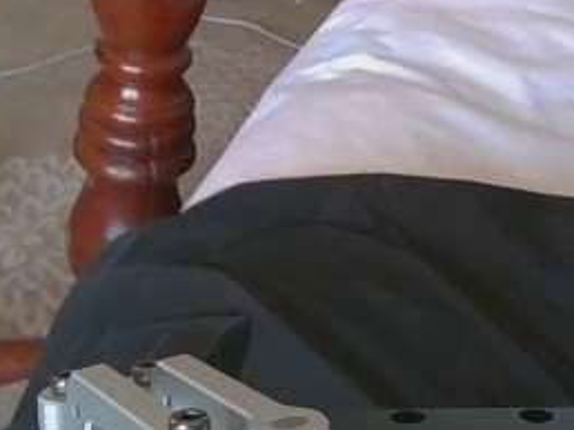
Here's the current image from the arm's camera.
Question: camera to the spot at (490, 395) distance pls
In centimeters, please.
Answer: It's roughly 32 centimeters from the lens.

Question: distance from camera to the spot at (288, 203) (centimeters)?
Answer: Somewhere near 41 centimeters.

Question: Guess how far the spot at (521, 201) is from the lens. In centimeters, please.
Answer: It's 42 centimeters away.

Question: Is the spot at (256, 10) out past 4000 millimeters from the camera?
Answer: no

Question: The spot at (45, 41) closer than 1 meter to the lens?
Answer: no

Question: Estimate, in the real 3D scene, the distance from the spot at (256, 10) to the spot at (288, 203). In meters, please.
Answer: approx 1.82 meters

